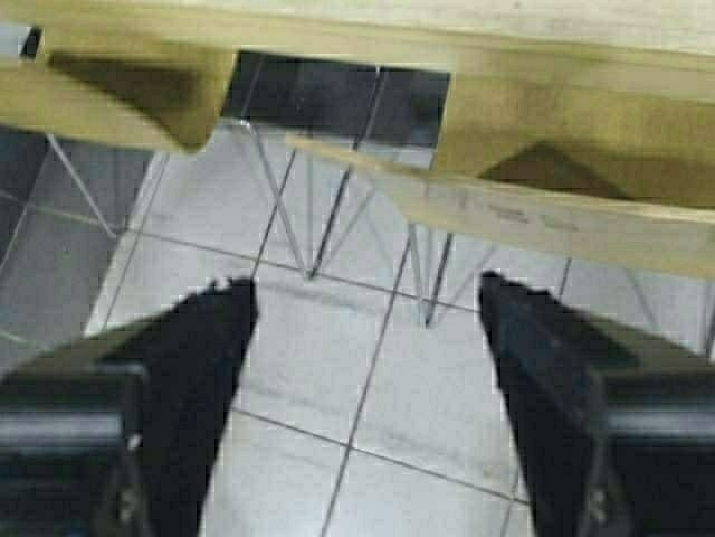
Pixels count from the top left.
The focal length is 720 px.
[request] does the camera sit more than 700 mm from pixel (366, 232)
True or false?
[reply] True
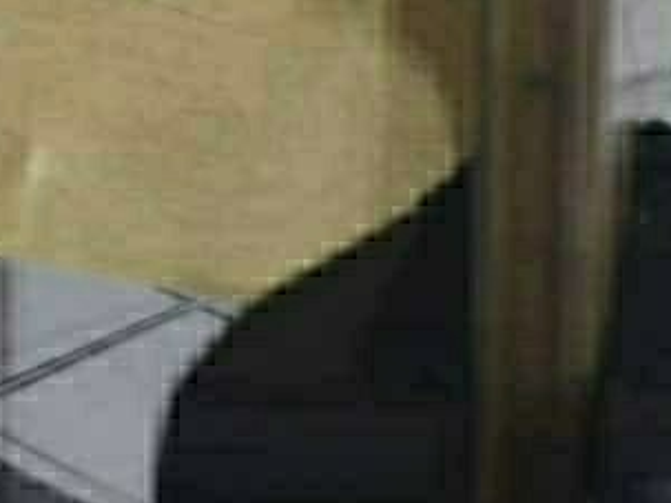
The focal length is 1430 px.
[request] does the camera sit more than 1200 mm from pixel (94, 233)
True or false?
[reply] False
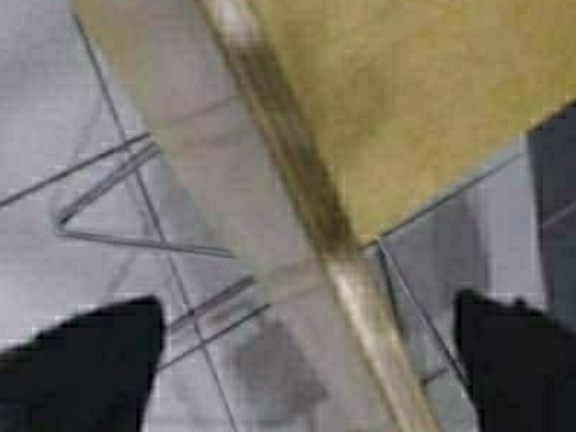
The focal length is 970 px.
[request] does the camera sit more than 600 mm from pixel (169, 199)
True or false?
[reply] True
